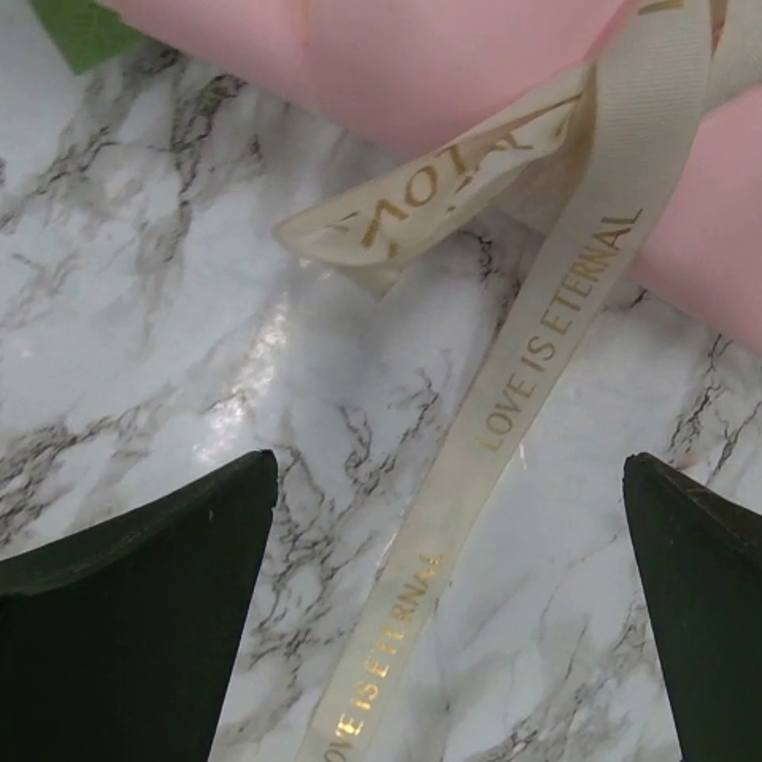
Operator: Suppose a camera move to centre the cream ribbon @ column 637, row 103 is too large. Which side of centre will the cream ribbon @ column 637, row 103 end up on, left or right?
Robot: left
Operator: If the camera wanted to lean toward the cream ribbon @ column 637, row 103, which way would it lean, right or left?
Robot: right
